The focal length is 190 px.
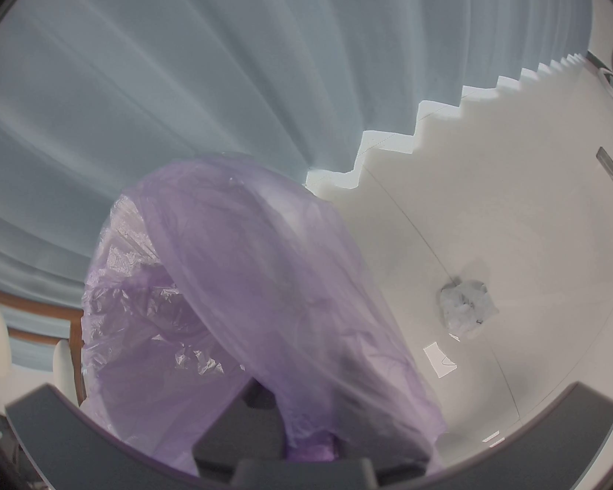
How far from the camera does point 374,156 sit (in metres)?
0.477

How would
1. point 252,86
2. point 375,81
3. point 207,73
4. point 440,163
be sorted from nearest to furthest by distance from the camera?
point 207,73 < point 252,86 < point 375,81 < point 440,163

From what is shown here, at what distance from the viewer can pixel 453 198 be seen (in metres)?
0.366

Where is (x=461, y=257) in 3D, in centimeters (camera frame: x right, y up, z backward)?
(32.8, -2.9, -33.4)

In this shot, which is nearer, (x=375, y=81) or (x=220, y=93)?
(x=220, y=93)

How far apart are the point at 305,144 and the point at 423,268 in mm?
382

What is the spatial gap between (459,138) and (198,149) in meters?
0.642

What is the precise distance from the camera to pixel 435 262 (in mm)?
356

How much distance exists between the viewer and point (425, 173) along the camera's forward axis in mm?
405

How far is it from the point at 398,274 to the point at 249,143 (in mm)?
386

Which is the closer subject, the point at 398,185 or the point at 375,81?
the point at 375,81

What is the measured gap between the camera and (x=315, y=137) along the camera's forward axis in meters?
0.380

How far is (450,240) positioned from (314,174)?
0.400 m

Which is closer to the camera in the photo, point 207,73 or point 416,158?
point 207,73

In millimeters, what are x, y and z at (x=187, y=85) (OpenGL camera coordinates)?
(-152, 199, -171)

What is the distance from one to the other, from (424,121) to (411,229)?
34.2 cm

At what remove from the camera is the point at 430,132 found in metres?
0.421

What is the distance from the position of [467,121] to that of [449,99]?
0.085 metres

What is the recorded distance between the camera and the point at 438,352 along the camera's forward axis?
305 mm

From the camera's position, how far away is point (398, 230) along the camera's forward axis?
0.407m

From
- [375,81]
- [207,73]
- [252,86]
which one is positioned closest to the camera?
[207,73]

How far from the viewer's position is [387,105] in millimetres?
360

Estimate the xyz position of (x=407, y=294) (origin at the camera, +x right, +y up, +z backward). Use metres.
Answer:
(0.211, -0.106, -0.364)
